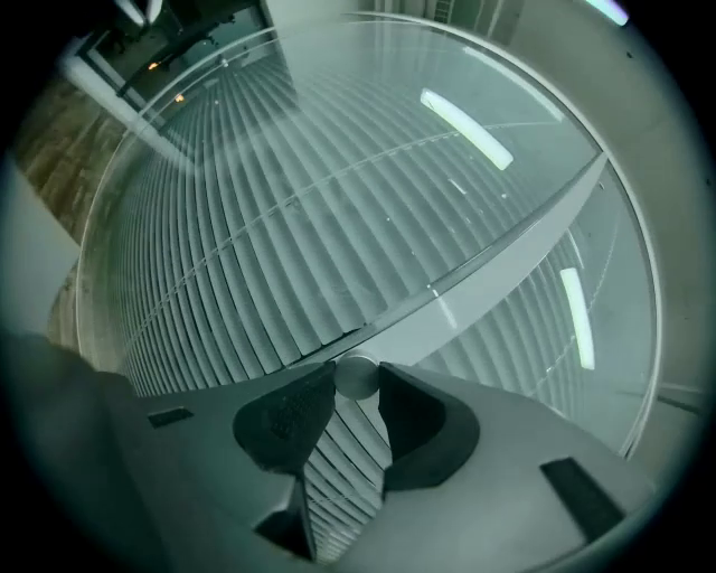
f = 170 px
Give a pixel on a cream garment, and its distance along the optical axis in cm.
The camera can't see the cream garment from here.
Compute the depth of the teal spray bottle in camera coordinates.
I can't answer that: there isn't a teal spray bottle in the photo.
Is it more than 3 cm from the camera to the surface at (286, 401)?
Yes
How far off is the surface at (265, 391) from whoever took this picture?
Estimated at 5.5 cm.
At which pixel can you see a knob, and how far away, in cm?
(356, 375), 9.8 cm
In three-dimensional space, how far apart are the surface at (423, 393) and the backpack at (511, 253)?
I don't see the backpack anywhere in the frame.
